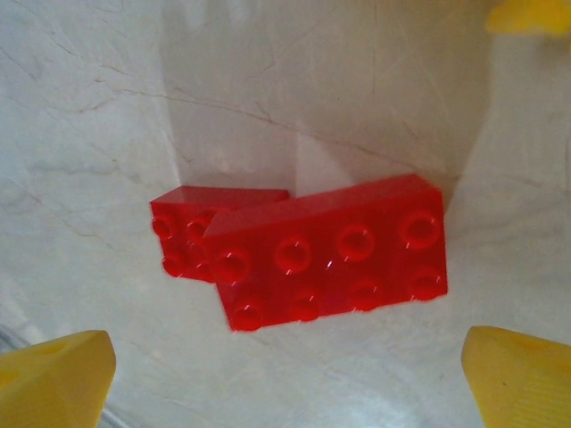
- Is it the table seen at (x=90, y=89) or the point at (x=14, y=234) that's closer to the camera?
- The table seen at (x=90, y=89)
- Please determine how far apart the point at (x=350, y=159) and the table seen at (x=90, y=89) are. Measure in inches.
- 4.3 inches
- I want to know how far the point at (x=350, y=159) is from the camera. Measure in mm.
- 111 millimetres
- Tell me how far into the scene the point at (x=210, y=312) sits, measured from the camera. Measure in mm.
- 168 millimetres
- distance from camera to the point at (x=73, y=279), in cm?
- 20.6 centimetres
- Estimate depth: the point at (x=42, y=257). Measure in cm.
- 21.0 centimetres
